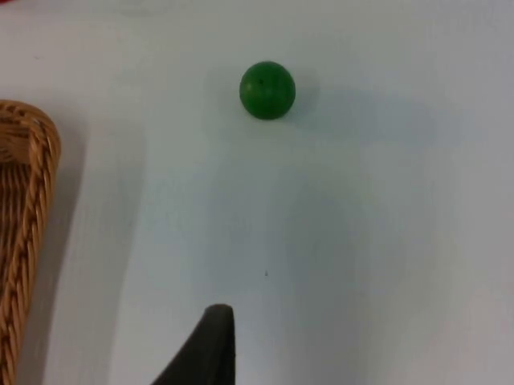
> Would the green ball make it through a 20 mm-wide passage?
Nope.
> Give me the depth of the green ball. Give it in millimetres.
369 mm.
